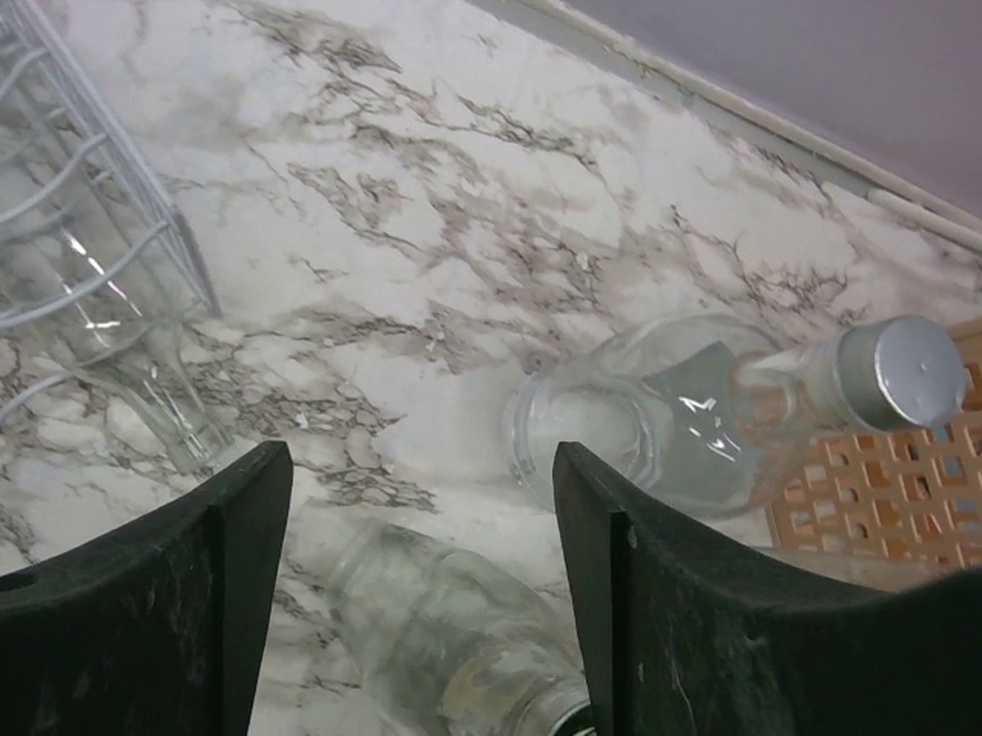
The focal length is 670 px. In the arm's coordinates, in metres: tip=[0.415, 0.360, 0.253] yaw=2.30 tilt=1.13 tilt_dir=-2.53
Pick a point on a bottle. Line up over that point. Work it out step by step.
Bottle: pixel (700, 405)
Going straight down, the gripper lands at: (344, 506)
Gap right in the image ≈ 0.123 m
Gap up in the image ≈ 0.031 m
Image right, in the arm's axes = (cos(yaw), sin(yaw)) = (cos(2.30), sin(2.30)) = (-0.666, 0.746)
Image up, in the arm's axes = (-sin(yaw), cos(yaw)) = (-0.746, -0.666)
Move = gap right · image right + gap up · image up = 0.123 · (-0.666, 0.746) + 0.031 · (-0.746, -0.666) = (-0.105, 0.071) m
New position = tip + move = (0.415, 0.360) + (-0.105, 0.071) = (0.310, 0.431) m
Length of the move = √((-0.105)² + 0.071²) = 0.127 m
Already lined up (within 0.02 m)? 0.127 ≥ 0.02, so no
